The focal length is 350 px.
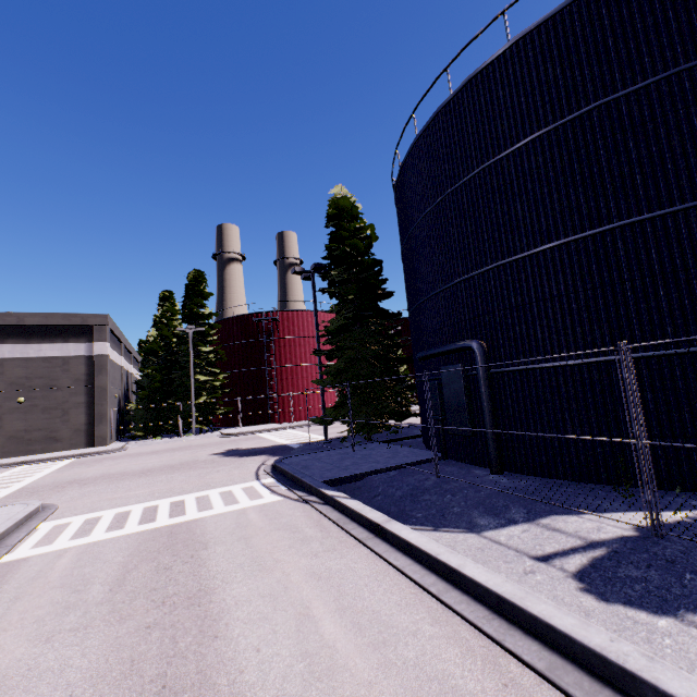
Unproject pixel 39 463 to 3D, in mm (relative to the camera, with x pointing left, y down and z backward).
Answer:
(20460, 7614, -23094)

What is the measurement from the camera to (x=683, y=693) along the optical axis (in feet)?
9.02

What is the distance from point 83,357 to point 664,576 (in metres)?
35.3

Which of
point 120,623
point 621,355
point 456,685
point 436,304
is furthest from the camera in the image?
point 436,304

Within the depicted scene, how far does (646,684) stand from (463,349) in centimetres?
857

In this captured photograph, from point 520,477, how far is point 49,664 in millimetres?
9829

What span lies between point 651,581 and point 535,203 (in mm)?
8596

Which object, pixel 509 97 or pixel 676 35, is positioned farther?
pixel 509 97

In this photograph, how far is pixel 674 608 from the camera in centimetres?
434

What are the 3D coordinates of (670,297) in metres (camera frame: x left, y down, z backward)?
(-7.07, -1.11, -7.65)

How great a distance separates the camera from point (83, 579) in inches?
244

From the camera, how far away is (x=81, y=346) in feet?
93.7

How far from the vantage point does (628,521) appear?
625cm

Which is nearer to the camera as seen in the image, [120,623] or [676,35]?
[120,623]

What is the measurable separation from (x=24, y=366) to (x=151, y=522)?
2687 cm

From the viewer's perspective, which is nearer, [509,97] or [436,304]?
[509,97]

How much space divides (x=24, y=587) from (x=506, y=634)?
7.84 m

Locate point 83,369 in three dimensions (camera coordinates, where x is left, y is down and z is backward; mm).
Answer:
(21615, 1731, -28406)

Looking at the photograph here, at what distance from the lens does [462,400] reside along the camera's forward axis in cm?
1127

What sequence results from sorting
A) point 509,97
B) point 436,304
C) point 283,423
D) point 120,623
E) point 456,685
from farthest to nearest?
point 283,423 > point 436,304 > point 509,97 > point 120,623 > point 456,685

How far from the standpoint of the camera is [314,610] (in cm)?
471

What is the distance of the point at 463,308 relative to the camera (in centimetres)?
1145

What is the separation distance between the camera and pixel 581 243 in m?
8.72
